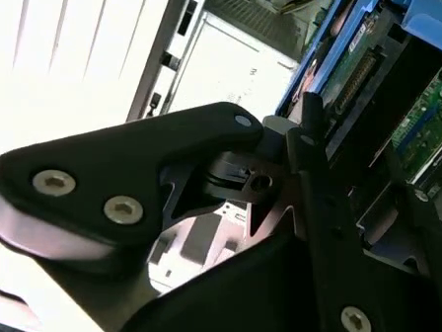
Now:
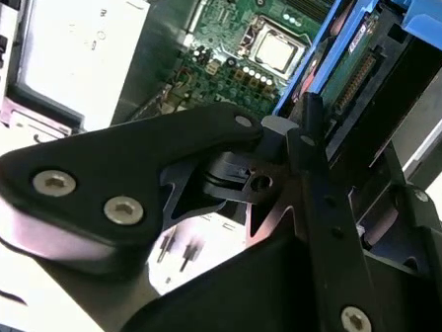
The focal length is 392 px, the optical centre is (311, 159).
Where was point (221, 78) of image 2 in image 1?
hidden
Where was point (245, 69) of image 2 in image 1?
hidden
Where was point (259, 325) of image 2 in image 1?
on the gripper
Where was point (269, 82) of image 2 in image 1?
hidden
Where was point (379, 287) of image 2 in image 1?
on the gripper
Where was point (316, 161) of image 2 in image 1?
on the gripper
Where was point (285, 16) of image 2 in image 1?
hidden
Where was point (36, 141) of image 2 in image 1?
hidden
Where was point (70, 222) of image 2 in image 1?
on the gripper
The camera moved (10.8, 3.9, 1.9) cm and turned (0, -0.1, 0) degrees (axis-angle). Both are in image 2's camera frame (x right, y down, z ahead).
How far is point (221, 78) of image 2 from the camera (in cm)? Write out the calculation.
In image 1: hidden, so can't triangulate
Depth ≈ 45.0 cm
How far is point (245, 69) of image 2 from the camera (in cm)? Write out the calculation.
In image 1: hidden, so can't triangulate
Depth ≈ 43.7 cm
